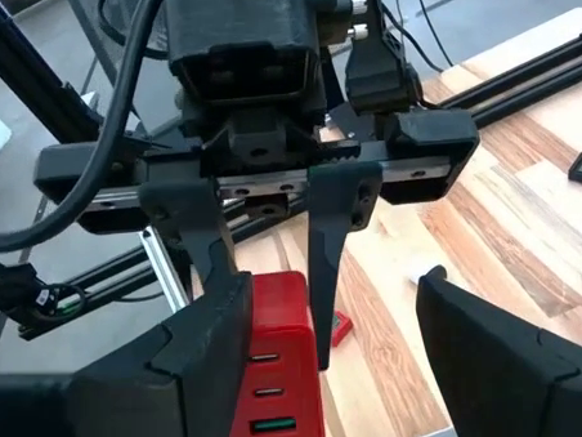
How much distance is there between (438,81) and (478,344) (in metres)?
0.708

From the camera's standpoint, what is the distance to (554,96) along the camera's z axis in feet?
1.928

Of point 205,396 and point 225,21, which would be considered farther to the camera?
point 225,21

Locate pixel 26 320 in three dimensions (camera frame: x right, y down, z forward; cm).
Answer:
(-39.4, 15.2, 62.1)

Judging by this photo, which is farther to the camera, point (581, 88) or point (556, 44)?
point (556, 44)

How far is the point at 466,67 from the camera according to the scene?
0.696 m

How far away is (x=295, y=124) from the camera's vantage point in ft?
0.554

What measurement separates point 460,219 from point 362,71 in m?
0.217

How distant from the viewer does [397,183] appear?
0.206 metres

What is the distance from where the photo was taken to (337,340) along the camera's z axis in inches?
17.45

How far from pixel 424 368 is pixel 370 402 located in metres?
0.062

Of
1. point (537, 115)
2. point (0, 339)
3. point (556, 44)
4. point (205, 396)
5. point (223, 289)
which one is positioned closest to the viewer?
point (205, 396)

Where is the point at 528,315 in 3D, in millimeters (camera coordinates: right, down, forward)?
(231, 94, 398)

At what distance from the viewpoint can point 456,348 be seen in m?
0.083

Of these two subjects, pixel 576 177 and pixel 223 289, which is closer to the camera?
pixel 223 289

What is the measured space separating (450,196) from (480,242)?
0.084m

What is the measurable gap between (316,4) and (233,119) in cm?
5.3

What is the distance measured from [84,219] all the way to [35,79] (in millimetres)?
300

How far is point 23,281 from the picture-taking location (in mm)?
603

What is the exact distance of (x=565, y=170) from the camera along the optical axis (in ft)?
1.627

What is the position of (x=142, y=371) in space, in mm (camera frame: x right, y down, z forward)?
(-21, 21, 58)

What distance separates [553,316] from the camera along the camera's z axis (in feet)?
1.278

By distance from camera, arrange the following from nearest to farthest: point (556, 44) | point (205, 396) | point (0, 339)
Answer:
point (205, 396) < point (556, 44) < point (0, 339)
